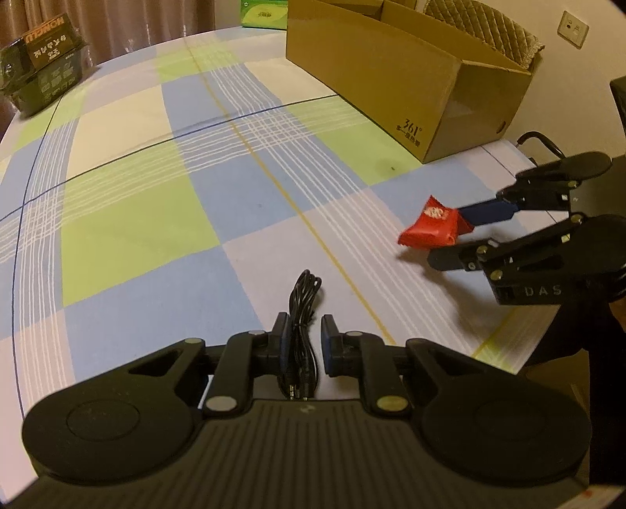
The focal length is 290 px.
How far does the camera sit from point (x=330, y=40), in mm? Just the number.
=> 323
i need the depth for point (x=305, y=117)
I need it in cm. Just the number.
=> 33.0
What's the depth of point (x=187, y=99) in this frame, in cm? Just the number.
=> 34.1
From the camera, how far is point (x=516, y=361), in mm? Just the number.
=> 178
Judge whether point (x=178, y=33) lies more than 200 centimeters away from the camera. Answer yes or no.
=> No
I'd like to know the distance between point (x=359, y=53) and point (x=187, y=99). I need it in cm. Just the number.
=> 23.5
